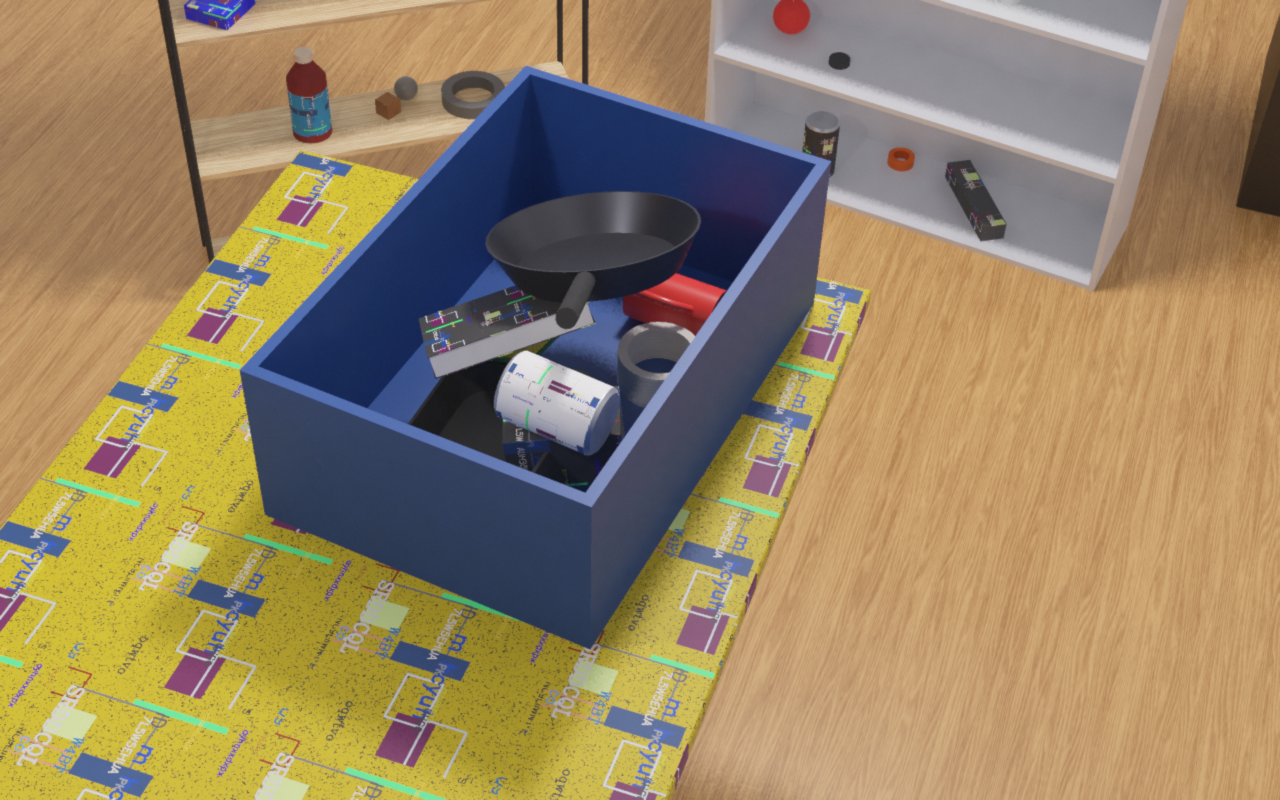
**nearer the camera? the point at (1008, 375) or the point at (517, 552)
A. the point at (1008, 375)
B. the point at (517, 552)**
B

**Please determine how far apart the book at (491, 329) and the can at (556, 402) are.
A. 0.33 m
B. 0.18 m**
B

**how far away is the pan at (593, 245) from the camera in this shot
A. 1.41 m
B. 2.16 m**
B

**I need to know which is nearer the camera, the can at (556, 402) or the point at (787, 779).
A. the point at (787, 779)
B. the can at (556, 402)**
B

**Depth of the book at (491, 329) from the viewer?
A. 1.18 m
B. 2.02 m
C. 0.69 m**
B

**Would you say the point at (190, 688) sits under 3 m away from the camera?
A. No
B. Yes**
B

